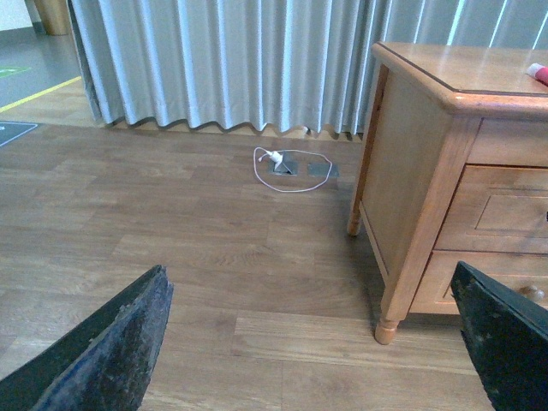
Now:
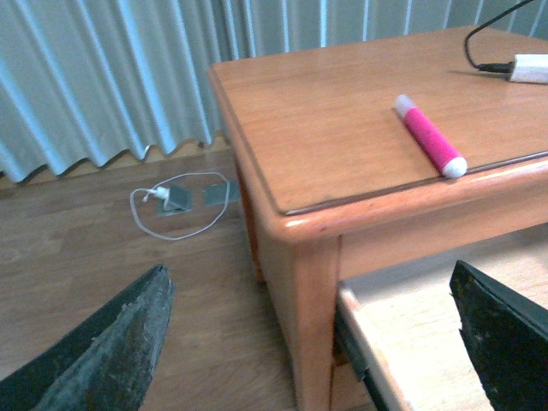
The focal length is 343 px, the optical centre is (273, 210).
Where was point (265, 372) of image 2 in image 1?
[348, 293]
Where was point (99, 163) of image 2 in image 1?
[225, 127]
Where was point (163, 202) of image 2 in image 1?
[275, 164]
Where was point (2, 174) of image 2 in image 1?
[153, 118]
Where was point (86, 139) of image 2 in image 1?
[223, 104]
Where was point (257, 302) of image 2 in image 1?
[346, 248]
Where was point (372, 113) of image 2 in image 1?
[509, 73]
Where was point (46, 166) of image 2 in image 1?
[185, 120]
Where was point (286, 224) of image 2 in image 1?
[456, 97]
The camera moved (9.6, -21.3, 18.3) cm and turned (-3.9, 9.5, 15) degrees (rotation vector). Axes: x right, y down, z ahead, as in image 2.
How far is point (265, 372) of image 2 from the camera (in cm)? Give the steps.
Same point in image 1: (348, 293)
Lens distortion: small
With the camera's turn undone = (348, 293) rotated by (3.9, -9.5, -15) degrees = (305, 253)
Disparity in y = 253 - 372 = -119 px
Pixels from centre = 253 - 210 = 43 px
Depth = (focal length · move down - pixels from centre · move ahead) / disparity = (343 · (-21.3) - 43 · 18.3) / (-119) = (-7305.9 - 786.9) / (-119) = -8092.8 / (-119) = 68.0 cm
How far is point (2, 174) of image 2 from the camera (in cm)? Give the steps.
Same point in image 1: (153, 118)
Lens distortion: small
With the camera's turn undone = (153, 118) rotated by (3.9, -9.5, -15) degrees = (56, 130)
Disparity in x = 56 - 2 = 54 px
Pixels from centre = 56 - 273 = -217 px
Depth = (focal length · move right - pixels from centre · move ahead) / disparity = (343 · 9.6 - (-217) · 18.3) / 54 = (3292.8 - (-3971.1)) / 54 = 7263.9 / 54 = 134.5 cm
